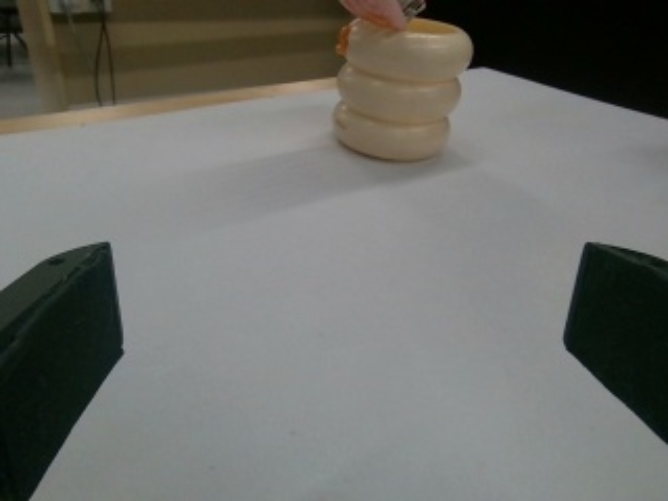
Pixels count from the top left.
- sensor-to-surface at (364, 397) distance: 18.7 centimetres.
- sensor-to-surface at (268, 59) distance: 173.0 centimetres.
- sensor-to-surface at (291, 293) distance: 23.4 centimetres.
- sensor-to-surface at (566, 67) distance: 122.3 centimetres.
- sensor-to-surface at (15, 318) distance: 5.8 centimetres.
